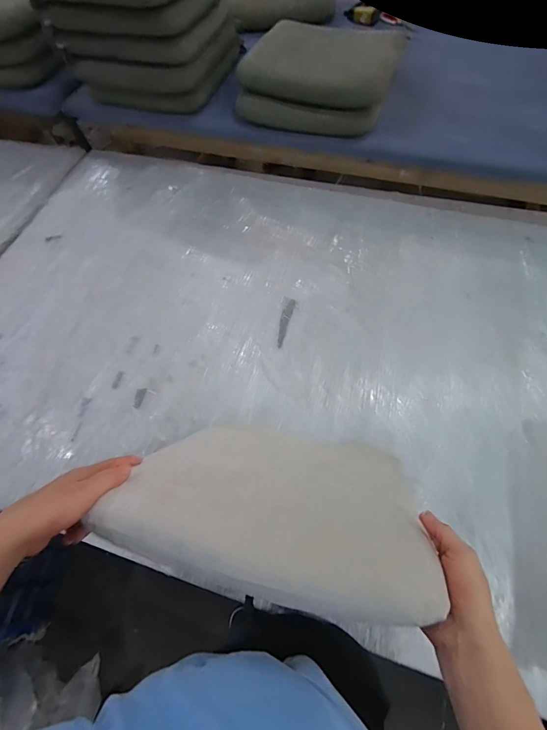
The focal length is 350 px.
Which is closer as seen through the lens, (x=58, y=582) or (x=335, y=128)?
(x=335, y=128)

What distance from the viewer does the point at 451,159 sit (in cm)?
103.4

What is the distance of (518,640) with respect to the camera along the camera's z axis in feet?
2.017

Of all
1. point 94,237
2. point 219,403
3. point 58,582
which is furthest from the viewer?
point 58,582

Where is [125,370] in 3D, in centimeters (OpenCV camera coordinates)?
(-38.1, 1.5, 90.0)

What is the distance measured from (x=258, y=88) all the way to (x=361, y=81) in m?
0.305

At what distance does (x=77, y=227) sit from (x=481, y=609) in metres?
1.315

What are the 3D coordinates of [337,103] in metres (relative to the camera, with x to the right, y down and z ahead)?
(0.183, -0.751, 1.003)

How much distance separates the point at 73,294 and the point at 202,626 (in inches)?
45.29

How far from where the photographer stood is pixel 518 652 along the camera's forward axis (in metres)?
0.610

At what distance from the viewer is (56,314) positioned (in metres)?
0.987

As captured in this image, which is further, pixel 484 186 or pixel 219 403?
pixel 484 186

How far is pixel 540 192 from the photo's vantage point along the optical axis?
1021 mm

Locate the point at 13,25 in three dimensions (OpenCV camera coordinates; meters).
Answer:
(-0.866, -1.127, 1.159)

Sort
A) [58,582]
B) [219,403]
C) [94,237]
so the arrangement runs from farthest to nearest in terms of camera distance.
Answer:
[58,582]
[94,237]
[219,403]

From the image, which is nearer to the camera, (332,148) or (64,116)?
(332,148)

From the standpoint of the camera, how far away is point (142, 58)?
3.614 ft

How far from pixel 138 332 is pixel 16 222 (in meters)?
0.662

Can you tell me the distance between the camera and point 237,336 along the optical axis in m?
0.919

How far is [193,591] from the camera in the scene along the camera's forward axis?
1.220 metres

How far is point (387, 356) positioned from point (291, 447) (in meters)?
0.358

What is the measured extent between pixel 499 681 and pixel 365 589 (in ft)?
0.418

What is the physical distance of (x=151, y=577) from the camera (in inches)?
48.87
